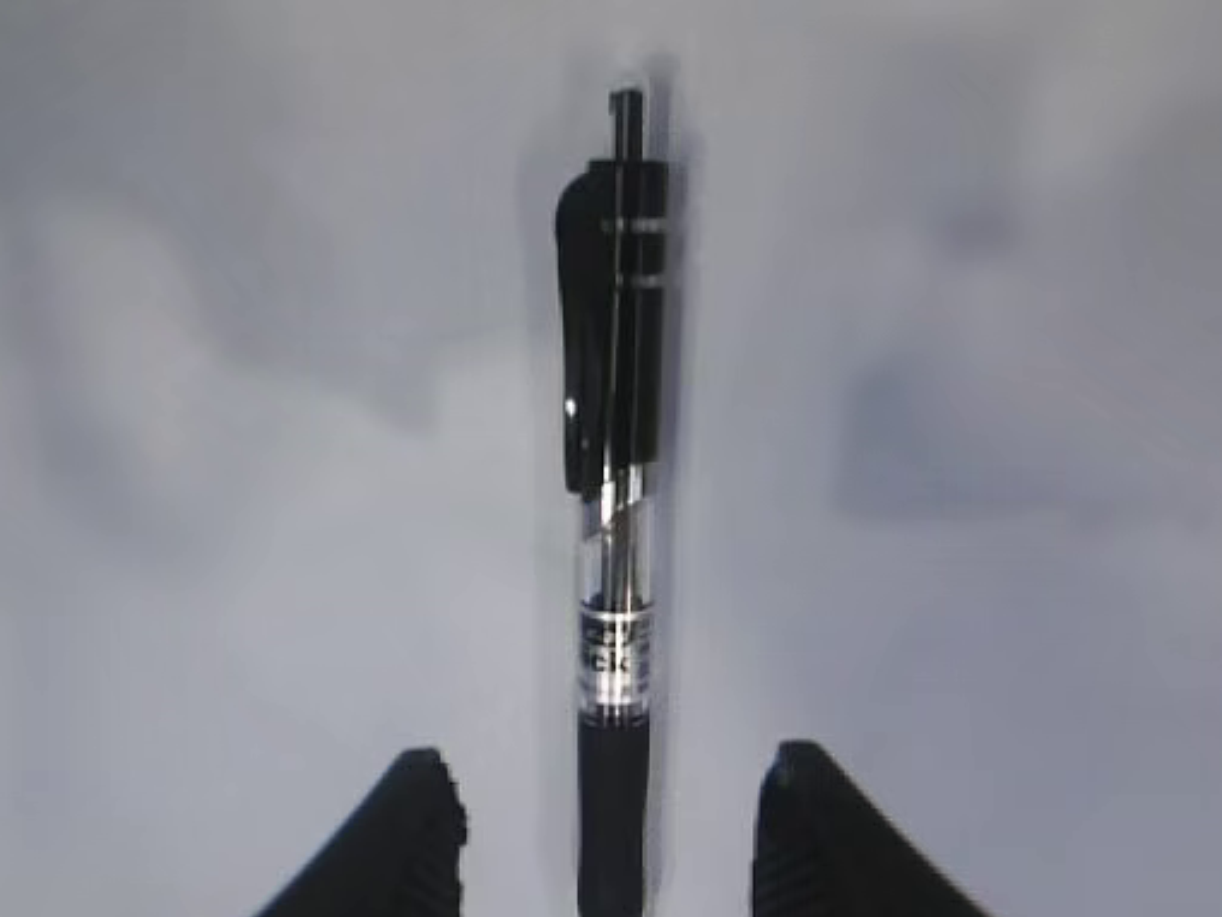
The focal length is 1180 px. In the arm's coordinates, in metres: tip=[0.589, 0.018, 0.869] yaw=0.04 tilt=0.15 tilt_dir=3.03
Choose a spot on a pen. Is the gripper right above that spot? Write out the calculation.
Pen: at (614, 629)
Going straight down, the gripper lands at: (655, 526)
Gap right in the picture ≈ -0.006 m
Gap up in the picture ≈ -0.016 m
Picture right, in the arm's axes = (cos(yaw), sin(yaw)) = (cos(0.04), sin(0.04)) = (0.999, 0.040)
Picture up, in the arm's axes = (-sin(yaw), cos(yaw)) = (-0.040, 0.999)
Move = gap right · picture right + gap up · picture up = -0.006 · (0.999, 0.040) + (-0.016) · (-0.040, 0.999) = (-0.005, -0.016) m
Goal = tip + move = (0.589, 0.018) + (-0.005, -0.016) = (0.584, 0.002) m
Length of the move = √((-0.005)² + (-0.016)²) = 0.017 m
Lined up (within 0.02 m)? 0.017 < 0.02, so yes
